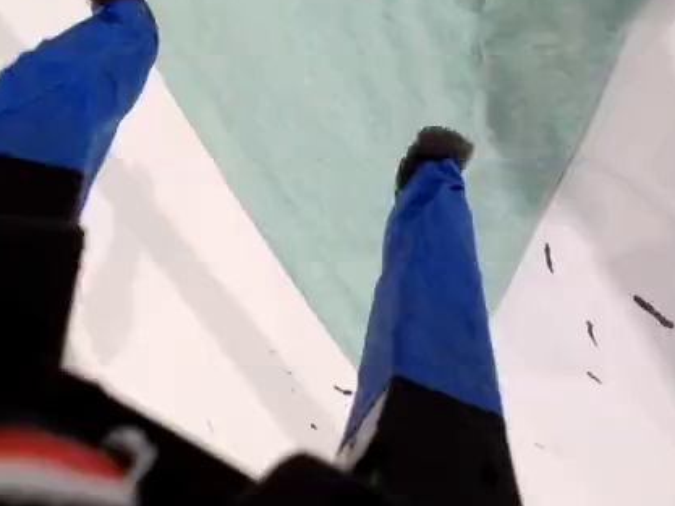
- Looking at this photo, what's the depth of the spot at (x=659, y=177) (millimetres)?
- 250 millimetres
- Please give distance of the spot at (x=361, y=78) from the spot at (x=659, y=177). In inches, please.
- 4.9 inches
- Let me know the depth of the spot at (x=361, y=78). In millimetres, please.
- 318 millimetres
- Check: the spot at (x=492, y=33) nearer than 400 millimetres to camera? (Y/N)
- Y
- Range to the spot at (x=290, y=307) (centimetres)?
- 37.8 centimetres
